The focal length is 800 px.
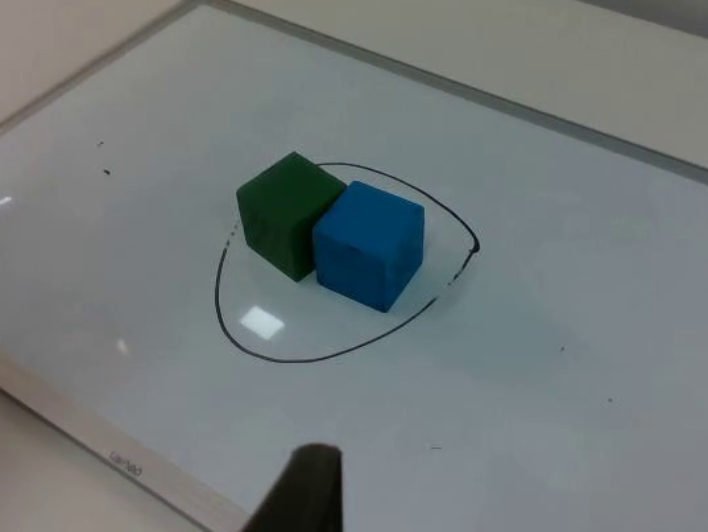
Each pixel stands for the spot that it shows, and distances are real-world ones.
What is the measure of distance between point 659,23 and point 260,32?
1.201 ft

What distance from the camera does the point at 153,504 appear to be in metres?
0.406

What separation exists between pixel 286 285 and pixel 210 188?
108mm

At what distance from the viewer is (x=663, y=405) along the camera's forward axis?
44.1 cm

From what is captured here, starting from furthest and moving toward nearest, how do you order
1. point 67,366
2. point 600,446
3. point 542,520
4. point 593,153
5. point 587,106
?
point 587,106 → point 593,153 → point 67,366 → point 600,446 → point 542,520

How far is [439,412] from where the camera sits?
1.439 ft

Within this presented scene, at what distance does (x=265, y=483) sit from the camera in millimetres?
411

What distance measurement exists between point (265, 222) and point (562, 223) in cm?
20.1

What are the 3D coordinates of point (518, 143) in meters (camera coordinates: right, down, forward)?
(0.123, -0.091, 0.598)

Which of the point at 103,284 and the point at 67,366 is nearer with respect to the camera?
the point at 67,366

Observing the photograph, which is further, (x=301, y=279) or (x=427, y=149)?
(x=427, y=149)

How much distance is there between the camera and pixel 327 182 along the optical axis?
1.617ft

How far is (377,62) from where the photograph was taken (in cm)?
67.1

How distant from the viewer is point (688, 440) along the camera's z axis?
42.6 cm

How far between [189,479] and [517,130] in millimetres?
356

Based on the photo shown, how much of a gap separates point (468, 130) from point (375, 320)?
20.0 cm

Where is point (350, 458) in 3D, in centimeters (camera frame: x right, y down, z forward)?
(-0.2, 10.1, 42.0)

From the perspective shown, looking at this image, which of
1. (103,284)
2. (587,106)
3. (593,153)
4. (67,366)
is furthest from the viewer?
(587,106)

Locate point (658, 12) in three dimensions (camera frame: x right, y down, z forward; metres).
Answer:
(0.278, -0.231, 0.738)

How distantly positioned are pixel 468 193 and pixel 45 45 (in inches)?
14.99

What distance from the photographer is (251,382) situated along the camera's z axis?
453mm

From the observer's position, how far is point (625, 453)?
1.380 ft

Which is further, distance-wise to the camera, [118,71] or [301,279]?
[118,71]
